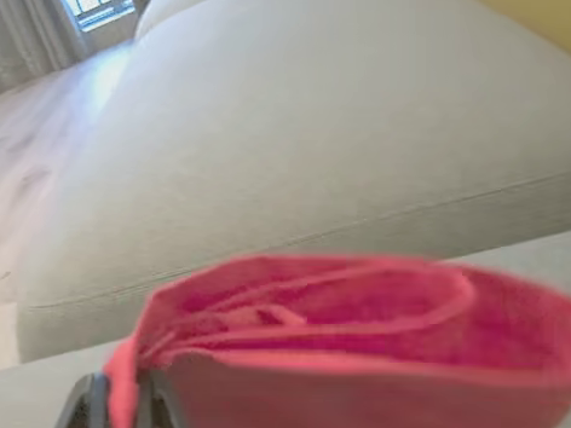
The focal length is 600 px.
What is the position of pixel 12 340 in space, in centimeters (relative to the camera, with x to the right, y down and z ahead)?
(-52.6, 23.6, 107.6)

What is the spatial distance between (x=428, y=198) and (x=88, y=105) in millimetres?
2293

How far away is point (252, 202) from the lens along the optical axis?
513mm

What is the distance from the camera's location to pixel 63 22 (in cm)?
344.9

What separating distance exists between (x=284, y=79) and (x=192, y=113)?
105 millimetres

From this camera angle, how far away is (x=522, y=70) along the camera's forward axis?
1.949 feet

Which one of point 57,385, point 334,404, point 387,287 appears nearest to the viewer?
point 334,404

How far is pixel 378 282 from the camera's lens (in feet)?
0.454

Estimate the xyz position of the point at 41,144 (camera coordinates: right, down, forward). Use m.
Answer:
(-0.925, -0.290, 2.257)

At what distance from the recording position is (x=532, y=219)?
1.554ft

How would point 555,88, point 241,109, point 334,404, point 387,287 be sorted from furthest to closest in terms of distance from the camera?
point 241,109
point 555,88
point 387,287
point 334,404

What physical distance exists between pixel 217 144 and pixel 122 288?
190 mm

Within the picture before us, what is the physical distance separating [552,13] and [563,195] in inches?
13.12

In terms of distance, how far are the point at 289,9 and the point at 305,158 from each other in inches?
21.75

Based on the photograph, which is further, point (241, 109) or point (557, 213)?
point (241, 109)

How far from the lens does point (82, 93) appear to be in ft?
9.050

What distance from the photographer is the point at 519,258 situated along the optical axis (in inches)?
13.86

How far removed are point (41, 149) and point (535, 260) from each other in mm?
2139

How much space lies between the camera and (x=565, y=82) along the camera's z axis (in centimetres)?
56.6

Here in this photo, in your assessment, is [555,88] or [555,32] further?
[555,32]

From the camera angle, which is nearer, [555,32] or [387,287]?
[387,287]

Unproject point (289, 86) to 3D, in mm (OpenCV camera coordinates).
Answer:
(-1, -132, 694)

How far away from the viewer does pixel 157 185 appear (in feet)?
1.891
